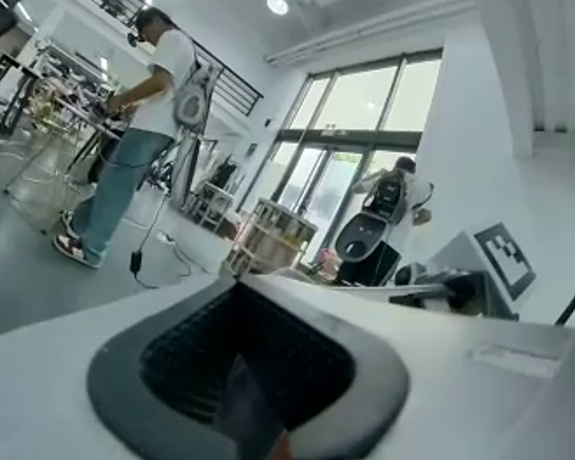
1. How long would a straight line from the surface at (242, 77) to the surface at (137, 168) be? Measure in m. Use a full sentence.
The 3D distance between the surface at (242, 77) and the surface at (137, 168) comes to 6.17 m.
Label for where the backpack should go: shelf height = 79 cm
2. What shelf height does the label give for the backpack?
The label gives a shelf height of 79 cm.
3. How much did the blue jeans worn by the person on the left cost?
The photo can't show what the jeans cost, so I can't tell.
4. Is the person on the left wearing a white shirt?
Yes, the person on the left is wearing a white shirt.
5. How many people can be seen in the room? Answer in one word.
Two
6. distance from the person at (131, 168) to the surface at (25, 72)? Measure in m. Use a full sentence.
The vector from the person at (131, 168) to the surface at (25, 72) has a length of 1.96 m.
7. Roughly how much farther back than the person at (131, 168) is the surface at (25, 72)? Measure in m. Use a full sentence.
From the camera, the surface at (25, 72) is more distant than the person at (131, 168) by 0.24 m.
